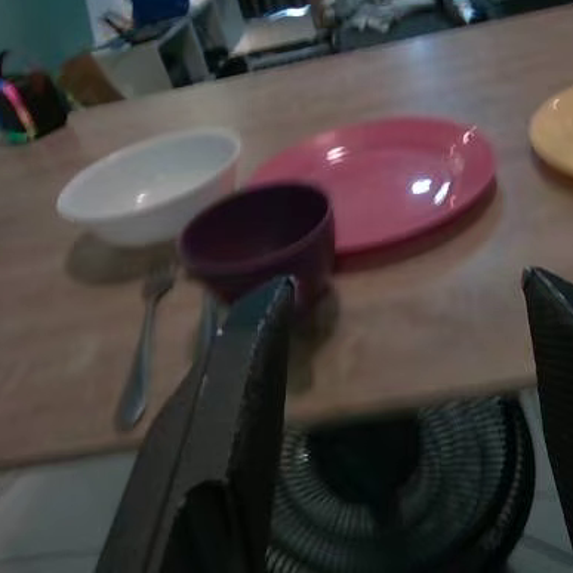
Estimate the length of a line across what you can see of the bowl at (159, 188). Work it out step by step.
Real size ≈ 13.2 cm
Edges: (67, 220), (235, 163)
Size in pixels = √((235 - 67)² + (220 - 163)²) = 177 px
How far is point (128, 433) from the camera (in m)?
0.322
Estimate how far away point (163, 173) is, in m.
0.537
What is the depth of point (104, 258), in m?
0.488
